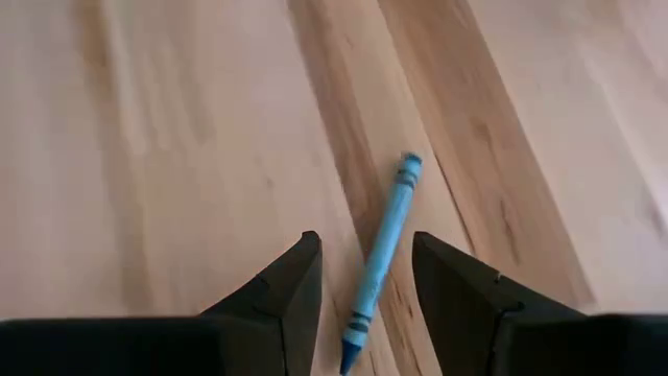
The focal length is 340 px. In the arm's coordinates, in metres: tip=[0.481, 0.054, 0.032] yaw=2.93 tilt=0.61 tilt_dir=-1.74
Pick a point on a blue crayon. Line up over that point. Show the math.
Blue crayon: at (379, 261)
Going straight down, the gripper lands at: (368, 251)
Gap right in the picture ≈ 0.004 m
Gap up in the picture ≈ -0.004 m
Picture right, in the arm's axes = (cos(yaw), sin(yaw)) = (cos(2.93), sin(2.93)) = (-0.978, 0.210)
Picture up, in the arm's axes = (-sin(yaw), cos(yaw)) = (-0.210, -0.978)
Move = gap right · picture right + gap up · picture up = 0.004 · (-0.978, 0.210) + (-0.004) · (-0.210, -0.978) = (-0.003, 0.005) m
Target = tip + move = (0.481, 0.054) + (-0.003, 0.005) = (0.478, 0.059) m
Length of the move = √((-0.003)² + 0.005²) = 0.006 m
Lined up before the move (within 0.02 m)? 0.006 < 0.02, so yes
